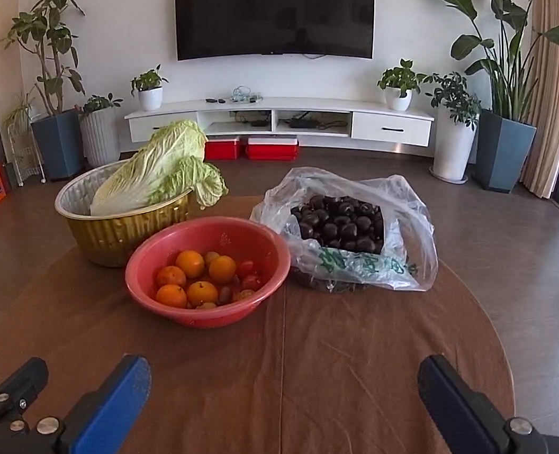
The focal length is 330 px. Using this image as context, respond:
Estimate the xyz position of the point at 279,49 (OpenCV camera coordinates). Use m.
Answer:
(-0.001, -1.211, 1.968)

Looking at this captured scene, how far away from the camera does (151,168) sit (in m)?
0.421

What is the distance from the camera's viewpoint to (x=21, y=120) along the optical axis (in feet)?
6.393

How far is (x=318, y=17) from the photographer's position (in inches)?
71.96

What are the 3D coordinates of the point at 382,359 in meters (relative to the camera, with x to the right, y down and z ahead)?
(0.108, 0.136, 0.307)

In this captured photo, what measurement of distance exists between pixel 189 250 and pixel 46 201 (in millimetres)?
2144

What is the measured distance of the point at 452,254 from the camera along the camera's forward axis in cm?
130.7

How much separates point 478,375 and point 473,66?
2287mm

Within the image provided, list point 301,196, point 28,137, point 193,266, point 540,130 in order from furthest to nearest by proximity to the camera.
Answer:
point 28,137 → point 540,130 → point 301,196 → point 193,266

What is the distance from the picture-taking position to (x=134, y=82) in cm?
189.9

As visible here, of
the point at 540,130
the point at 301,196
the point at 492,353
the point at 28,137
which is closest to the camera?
the point at 492,353

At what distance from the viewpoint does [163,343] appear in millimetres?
323

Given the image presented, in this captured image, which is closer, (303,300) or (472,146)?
(303,300)

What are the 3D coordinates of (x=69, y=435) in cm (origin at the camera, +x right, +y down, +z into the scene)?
(-5.4, 5.0, 5.6)

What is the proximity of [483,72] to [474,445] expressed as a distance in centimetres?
256.3

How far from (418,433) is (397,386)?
5.6 centimetres

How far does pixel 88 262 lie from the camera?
45.4 cm

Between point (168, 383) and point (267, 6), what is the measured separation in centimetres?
224.4

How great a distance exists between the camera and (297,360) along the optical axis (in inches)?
12.15

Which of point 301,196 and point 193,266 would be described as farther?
point 301,196

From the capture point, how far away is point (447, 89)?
1.771m

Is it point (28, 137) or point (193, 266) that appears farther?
point (28, 137)

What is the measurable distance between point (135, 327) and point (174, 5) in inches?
90.49
